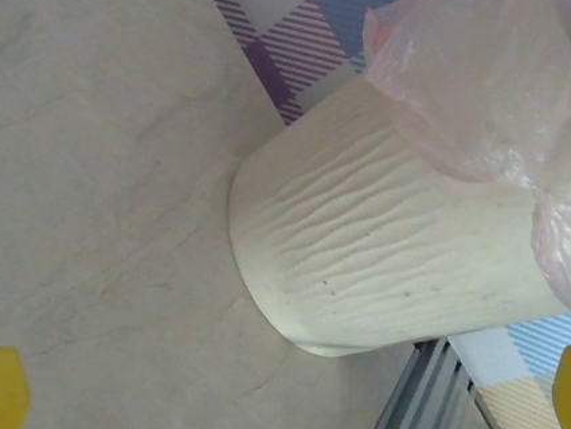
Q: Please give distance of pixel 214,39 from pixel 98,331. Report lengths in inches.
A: 13.4
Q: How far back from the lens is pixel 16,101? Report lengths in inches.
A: 14.1
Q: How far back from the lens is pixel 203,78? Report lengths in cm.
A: 51.8
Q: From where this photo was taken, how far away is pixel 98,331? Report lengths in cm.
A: 34.4
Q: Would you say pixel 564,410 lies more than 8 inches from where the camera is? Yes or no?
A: no
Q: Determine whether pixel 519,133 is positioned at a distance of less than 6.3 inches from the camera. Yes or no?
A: no
